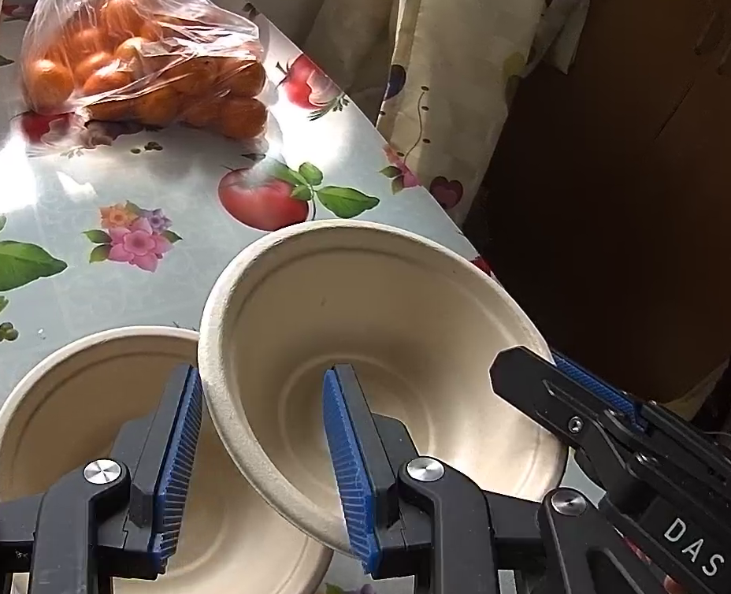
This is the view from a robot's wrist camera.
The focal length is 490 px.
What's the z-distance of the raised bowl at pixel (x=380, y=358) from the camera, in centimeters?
19.9 cm
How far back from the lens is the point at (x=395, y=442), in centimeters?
9.7 cm
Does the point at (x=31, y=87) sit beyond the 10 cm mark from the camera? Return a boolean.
true
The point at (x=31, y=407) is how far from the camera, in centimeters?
14.2 cm
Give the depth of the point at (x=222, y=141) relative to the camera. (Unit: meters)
0.363 m
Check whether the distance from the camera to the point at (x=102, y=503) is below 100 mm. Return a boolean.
true
